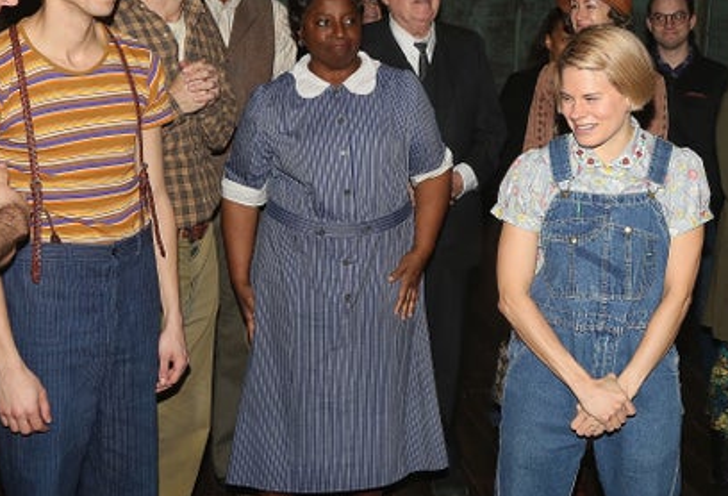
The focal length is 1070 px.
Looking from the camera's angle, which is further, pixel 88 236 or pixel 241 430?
pixel 241 430

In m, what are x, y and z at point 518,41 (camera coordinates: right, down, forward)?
(1.31, -1.75, 9.00)

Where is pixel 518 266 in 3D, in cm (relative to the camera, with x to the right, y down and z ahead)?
(40, 5, 277)

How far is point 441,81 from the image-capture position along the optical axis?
4.15 meters

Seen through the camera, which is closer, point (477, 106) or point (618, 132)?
point (618, 132)

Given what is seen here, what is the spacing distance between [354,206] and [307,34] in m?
0.56

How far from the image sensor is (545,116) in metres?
4.05

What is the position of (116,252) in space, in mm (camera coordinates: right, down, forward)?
(-616, 11, 2736)

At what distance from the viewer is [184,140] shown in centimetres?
335

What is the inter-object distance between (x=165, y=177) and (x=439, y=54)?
1361 millimetres

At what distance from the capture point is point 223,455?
429 cm

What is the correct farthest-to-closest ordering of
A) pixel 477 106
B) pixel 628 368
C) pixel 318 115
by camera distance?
pixel 477 106 → pixel 318 115 → pixel 628 368

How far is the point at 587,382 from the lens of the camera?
2.67 meters

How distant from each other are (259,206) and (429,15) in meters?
1.11

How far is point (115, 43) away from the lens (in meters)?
2.80

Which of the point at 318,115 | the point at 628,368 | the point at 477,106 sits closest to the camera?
the point at 628,368

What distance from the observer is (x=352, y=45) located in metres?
3.39

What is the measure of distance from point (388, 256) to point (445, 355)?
2.92 ft

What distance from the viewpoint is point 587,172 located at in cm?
272

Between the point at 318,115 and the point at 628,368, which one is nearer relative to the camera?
the point at 628,368

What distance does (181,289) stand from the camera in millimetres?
3432

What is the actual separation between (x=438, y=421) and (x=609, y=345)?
1.10 meters

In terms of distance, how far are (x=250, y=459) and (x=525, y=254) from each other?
51.2 inches
